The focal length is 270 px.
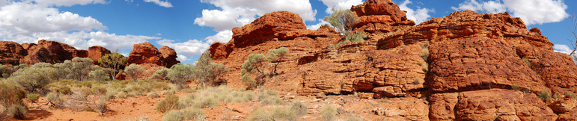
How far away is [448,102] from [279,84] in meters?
10.2

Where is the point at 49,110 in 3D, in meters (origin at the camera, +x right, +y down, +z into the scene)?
(-7.63, 1.61, 9.52)

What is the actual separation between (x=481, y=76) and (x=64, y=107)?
14.5 meters

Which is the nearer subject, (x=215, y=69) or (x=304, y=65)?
(x=304, y=65)

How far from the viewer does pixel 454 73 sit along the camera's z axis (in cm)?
948

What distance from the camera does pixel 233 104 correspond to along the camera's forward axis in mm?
12087

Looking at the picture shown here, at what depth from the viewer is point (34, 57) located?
1900 inches

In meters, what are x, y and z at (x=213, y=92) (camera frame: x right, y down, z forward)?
(-4.31, 1.92, 16.40)

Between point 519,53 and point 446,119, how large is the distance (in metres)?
6.28

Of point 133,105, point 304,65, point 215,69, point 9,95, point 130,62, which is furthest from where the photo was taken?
point 130,62

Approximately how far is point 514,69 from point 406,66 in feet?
12.8

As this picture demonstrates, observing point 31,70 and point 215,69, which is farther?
point 215,69

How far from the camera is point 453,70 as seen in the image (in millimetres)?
9603

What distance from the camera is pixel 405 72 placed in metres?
11.3

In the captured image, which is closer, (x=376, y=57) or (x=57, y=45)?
(x=376, y=57)

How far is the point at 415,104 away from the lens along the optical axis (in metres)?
9.28

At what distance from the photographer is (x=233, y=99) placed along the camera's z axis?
13564mm

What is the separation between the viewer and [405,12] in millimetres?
34745

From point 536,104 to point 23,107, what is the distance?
47.9 feet

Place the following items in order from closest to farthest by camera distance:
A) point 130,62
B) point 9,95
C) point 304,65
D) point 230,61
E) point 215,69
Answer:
point 9,95
point 304,65
point 215,69
point 230,61
point 130,62

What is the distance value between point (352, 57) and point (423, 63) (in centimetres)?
473

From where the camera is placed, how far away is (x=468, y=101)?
8.02m

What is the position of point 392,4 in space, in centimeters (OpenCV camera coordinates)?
(1372, -729, 3375)
